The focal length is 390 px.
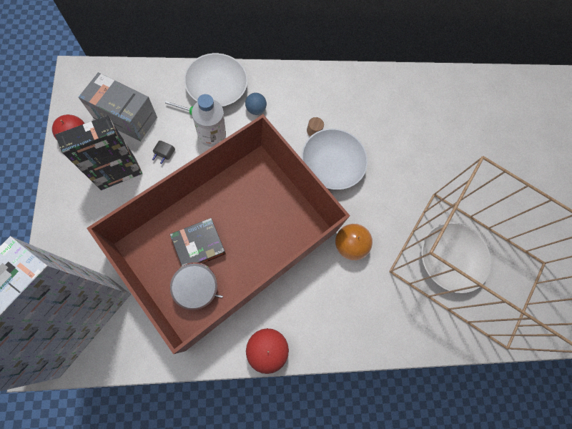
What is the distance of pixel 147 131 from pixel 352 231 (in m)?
0.493

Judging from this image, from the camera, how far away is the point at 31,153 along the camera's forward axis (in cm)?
144.7

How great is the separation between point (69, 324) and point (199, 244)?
0.255m

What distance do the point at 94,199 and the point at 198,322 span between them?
1.099ft

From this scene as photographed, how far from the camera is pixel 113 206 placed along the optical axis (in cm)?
79.7

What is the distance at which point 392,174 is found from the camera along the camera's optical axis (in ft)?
2.866

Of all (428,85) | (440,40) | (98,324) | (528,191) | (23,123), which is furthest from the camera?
(23,123)

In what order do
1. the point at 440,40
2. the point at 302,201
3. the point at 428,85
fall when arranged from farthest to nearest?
the point at 440,40
the point at 428,85
the point at 302,201

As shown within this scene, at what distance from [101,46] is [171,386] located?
1039mm

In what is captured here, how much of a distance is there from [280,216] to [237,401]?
0.762 meters

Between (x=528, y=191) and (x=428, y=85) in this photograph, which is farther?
(x=428, y=85)

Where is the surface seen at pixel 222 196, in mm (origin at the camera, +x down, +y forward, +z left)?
(-37, 820, 135)

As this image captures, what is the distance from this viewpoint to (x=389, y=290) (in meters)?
0.794

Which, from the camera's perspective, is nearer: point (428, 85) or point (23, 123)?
point (428, 85)

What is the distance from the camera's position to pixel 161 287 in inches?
29.70

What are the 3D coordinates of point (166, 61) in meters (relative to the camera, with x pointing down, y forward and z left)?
(-0.359, 0.910, 0.281)

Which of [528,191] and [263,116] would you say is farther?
[528,191]

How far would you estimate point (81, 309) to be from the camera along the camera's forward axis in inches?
23.36

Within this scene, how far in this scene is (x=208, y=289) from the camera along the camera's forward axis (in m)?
0.716

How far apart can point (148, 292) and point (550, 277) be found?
841mm

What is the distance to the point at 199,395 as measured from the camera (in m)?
1.254

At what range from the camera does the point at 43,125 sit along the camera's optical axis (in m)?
1.484

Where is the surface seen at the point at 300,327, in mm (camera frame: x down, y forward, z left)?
(220, 758, -29)
